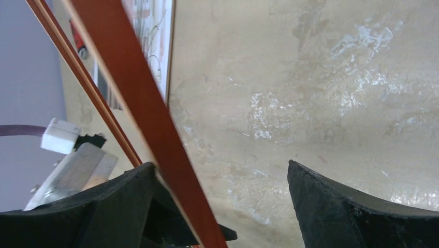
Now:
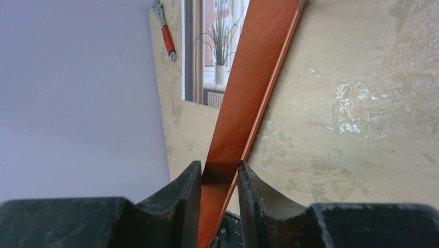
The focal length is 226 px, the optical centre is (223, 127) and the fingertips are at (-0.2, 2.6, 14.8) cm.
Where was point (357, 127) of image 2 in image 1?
[269, 133]
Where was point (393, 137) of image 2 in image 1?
[297, 142]
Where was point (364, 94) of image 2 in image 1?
[274, 103]
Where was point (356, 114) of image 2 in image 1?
[268, 122]
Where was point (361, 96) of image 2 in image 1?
[272, 105]
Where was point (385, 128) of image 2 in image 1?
[291, 135]
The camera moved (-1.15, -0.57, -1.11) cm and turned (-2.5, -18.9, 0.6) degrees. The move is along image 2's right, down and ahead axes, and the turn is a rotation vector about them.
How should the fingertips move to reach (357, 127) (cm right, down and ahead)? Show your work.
In image 1: (269, 133)
Lens distortion: small
With the camera's turn undone = (269, 133) rotated by (2.5, 18.9, -0.6) degrees = (356, 122)
Parallax in y = 122 - 127 = -5 px, too small to triangulate
Depth ≈ 32.6 cm
Right of the camera ≈ 19.5 cm
Down from the camera ≈ 0.0 cm
Offset = (right, down, depth) - fingertips = (19.5, 0.0, 32.6) - (-0.2, 2.6, 14.8) = (19.7, -2.6, 17.8) cm
Is that point where the fingertips would close? no
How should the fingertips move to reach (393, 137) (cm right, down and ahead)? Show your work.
In image 1: (297, 142)
Lens distortion: small
With the camera's turn undone = (297, 142) rotated by (2.5, 18.9, -0.6) degrees = (393, 133)
Parallax in y = 133 - 137 = -4 px, too small to triangulate
Depth ≈ 29.1 cm
Right of the camera ≈ 22.3 cm
Down from the camera ≈ 1.3 cm
Offset = (right, down, depth) - fingertips = (22.3, 1.3, 29.1) - (-0.2, 2.6, 14.8) = (22.5, -1.3, 14.3) cm
Is that point where the fingertips would close? no
